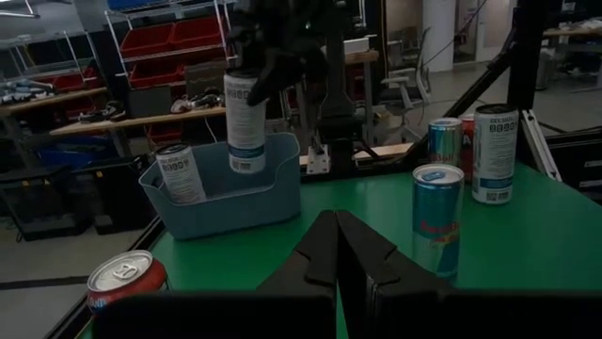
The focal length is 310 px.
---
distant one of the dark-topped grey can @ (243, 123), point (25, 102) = point (25, 102)
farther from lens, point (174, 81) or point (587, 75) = point (587, 75)
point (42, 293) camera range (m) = 1.8
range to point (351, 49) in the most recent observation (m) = 2.4
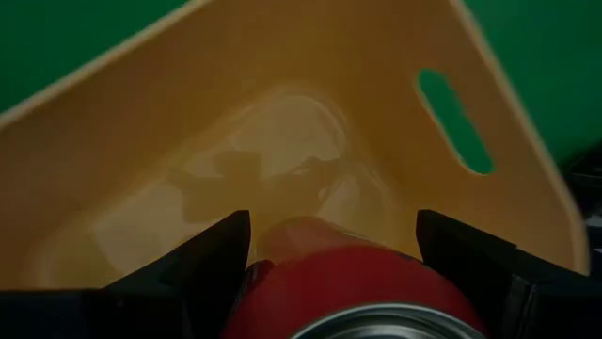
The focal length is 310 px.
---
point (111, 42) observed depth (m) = 0.2
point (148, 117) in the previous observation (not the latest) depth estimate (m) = 2.5
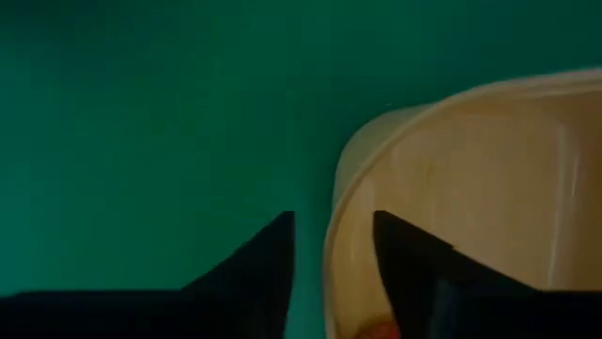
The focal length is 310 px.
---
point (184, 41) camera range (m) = 0.2
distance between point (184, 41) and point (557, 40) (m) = 0.2
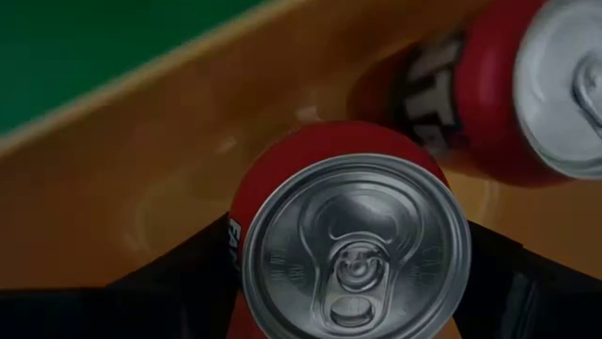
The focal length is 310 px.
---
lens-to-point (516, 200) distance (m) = 0.2
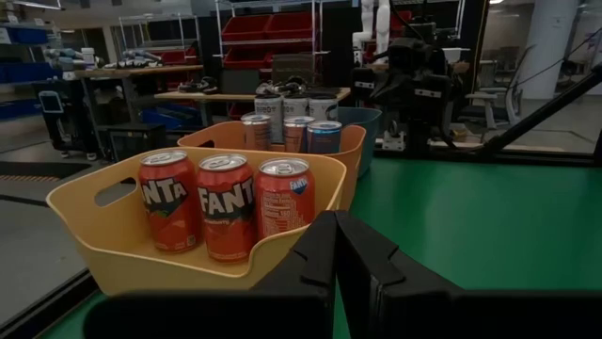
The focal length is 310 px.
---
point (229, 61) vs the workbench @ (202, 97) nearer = workbench @ (202, 97)
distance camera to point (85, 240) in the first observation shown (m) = 2.3
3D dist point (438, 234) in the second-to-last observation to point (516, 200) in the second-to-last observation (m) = 0.2
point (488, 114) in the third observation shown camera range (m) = 0.2
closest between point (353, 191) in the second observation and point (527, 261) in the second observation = point (527, 261) in the second observation
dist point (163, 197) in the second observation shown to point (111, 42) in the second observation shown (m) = 0.1
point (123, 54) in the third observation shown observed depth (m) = 0.2
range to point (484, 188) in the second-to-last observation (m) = 0.2
